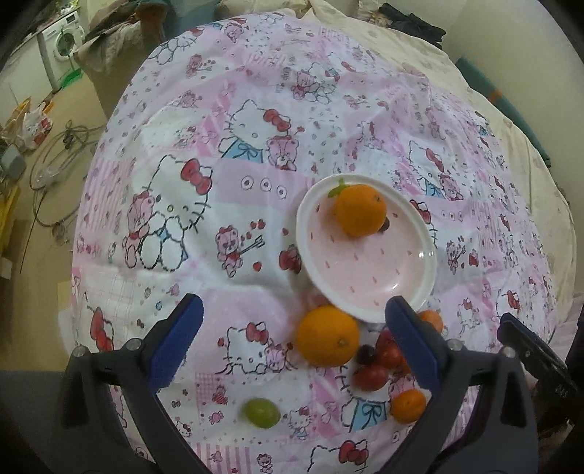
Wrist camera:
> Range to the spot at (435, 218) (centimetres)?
Approximately 31.8 centimetres
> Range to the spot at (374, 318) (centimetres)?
Approximately 20.9 centimetres
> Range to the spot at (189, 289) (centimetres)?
Approximately 19.3 centimetres
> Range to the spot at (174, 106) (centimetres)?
Approximately 25.7 centimetres
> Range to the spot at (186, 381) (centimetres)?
Approximately 15.5 centimetres
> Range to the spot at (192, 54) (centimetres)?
Approximately 27.4 centimetres
